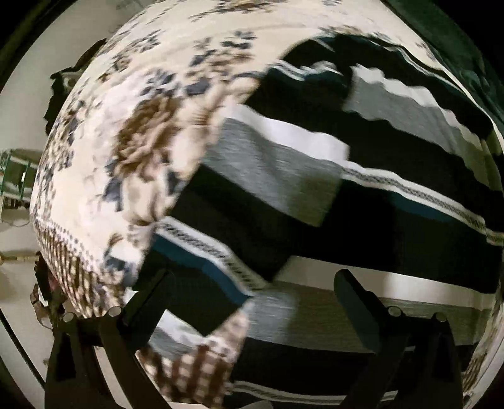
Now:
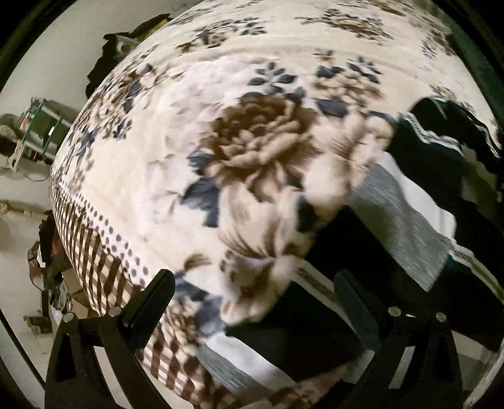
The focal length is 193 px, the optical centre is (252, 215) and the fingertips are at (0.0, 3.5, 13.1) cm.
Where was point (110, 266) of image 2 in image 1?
[75, 264]
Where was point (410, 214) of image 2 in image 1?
[273, 150]
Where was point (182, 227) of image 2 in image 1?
[105, 217]
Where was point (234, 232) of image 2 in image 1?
[130, 210]
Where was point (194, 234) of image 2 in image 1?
[111, 219]
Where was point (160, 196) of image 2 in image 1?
[92, 200]
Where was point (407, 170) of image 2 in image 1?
[271, 112]
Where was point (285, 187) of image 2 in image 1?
[158, 165]
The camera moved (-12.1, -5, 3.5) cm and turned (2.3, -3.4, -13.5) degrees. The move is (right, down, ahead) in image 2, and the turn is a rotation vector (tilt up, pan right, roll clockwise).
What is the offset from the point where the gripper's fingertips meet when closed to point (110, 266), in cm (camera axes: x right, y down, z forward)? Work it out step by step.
In image 1: (75, 264)
Lens distortion: too large to triangulate
Estimated depth ≈ 21.3 cm
Right of the camera ≈ -20.2 cm
Down from the camera ≈ 7.2 cm
From the fingertips = (right, down, depth) - fingertips = (-20.2, 7.2, 21.3) - (0.0, 3.5, 13.1) = (-20.2, 3.7, 8.2) cm
If I closed now, would that point be between the fingertips? no
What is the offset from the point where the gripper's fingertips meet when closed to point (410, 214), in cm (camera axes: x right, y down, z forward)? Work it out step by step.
In image 1: (273, 150)
Lens distortion: too large to triangulate
Estimated depth ≈ 15.3 cm
Right of the camera ≈ 16.7 cm
Down from the camera ≈ -0.1 cm
From the fingertips = (right, down, depth) - fingertips = (16.7, -0.1, 15.3) - (0.0, 3.5, 13.1) = (16.7, -3.6, 2.2) cm
If I closed now, would that point be between the fingertips? no
